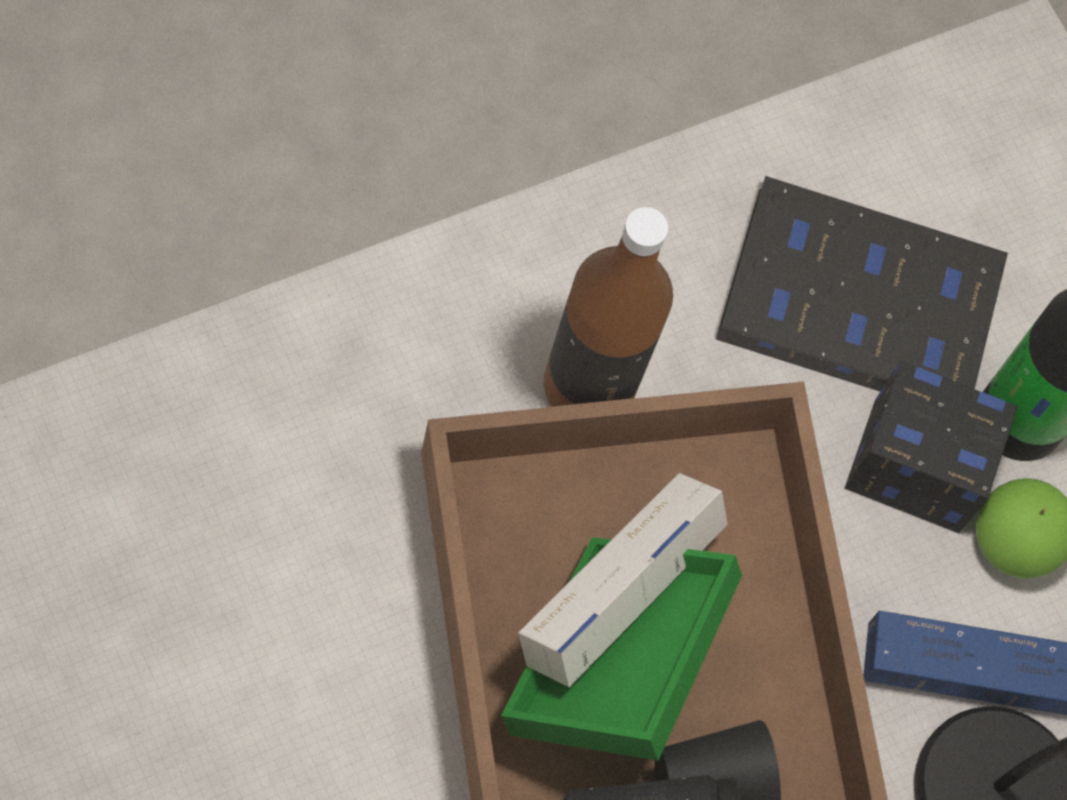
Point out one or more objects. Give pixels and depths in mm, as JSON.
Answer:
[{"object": "box", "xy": [931, 447], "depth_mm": 2007}]

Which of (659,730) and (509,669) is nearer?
(659,730)

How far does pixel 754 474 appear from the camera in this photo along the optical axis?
6.806 feet

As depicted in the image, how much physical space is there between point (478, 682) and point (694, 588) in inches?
7.44

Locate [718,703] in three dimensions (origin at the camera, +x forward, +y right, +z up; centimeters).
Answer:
(200.1, 14.4, -23.6)

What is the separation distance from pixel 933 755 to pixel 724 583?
0.218m

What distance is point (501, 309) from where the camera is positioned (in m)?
2.105

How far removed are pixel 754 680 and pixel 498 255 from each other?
40.9 cm

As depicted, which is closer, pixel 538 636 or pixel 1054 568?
pixel 538 636

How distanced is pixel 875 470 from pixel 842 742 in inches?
8.50

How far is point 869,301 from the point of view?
2.117 metres

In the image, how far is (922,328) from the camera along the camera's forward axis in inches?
83.20

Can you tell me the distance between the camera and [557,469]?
6.747 feet

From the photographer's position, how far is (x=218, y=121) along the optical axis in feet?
9.487

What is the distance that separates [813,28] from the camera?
9.919 ft

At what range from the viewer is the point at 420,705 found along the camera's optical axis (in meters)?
1.977

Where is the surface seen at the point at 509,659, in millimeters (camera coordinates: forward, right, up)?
(1995, -18, -201)

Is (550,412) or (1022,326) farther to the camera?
(1022,326)
